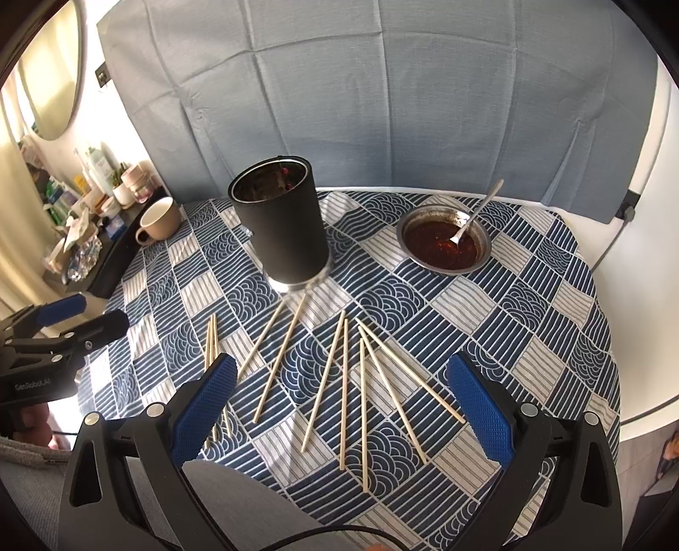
Along the viewing direction, how far away is the beige mug at (159,220), in cm?
46.1 centimetres
Estimate the distance from the camera to the black cylindrical holder at (282,229). (in cm)
29.4 centimetres
Is the distance from the camera to the blue patterned tablecloth at (488,322) smaller than the distance from the camera to the point at (371,119)? Return a boolean.
true
From this vantage point, how far off is the spoon at (473,216), in cm?
37.0 centimetres
How distant is the beige mug at (159,220) from the black cylindrical holder at (282,229), in cm?
37.4 centimetres
Estimate the camera's range to the point at (195,359). (in cm)
33.3 centimetres
